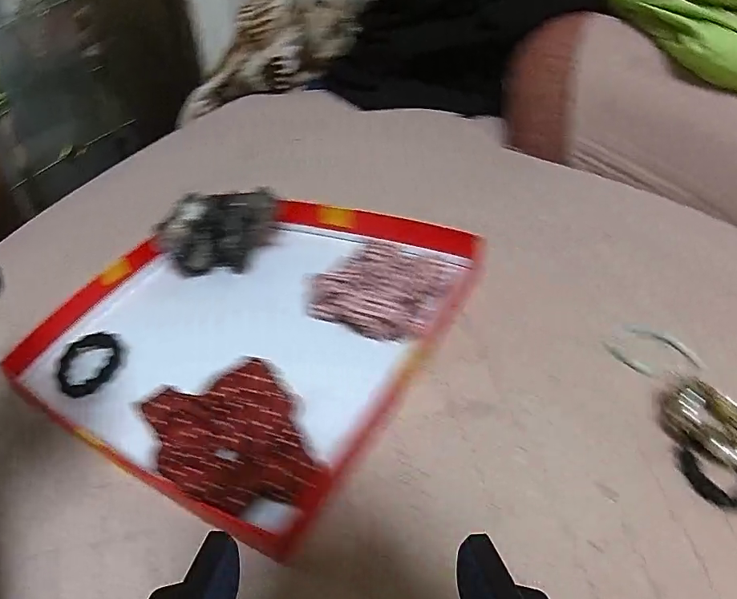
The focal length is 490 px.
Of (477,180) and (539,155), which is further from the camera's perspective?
(539,155)

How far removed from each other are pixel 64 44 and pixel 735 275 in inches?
49.12

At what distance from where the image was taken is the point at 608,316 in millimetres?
330

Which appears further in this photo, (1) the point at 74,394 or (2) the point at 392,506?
(1) the point at 74,394

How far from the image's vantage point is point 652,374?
28.3 cm

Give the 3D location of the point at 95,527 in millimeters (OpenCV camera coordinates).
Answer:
(-147, 114, 212)

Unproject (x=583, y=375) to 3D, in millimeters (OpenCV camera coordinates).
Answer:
(135, 42, 285)

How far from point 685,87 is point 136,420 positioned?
66.4cm

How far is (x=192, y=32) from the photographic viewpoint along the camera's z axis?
1097 millimetres

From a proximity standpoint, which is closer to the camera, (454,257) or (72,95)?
(454,257)

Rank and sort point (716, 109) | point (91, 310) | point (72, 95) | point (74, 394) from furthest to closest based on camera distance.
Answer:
point (72, 95) > point (716, 109) > point (91, 310) > point (74, 394)

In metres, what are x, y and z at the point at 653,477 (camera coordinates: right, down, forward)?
(0.157, 0.087, 0.222)

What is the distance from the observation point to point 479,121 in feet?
2.256

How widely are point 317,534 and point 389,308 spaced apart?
0.140 m

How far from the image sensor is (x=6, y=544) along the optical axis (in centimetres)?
20.3

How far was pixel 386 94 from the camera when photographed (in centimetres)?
71.7

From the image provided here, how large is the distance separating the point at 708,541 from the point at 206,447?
0.858 feet

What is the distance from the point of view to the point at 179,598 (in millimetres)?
76

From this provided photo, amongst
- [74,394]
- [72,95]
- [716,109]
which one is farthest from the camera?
[72,95]

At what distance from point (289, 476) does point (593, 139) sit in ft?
1.861

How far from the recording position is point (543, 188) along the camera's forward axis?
50.8 centimetres

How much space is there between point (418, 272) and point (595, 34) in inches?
19.80

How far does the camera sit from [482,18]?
0.630 m
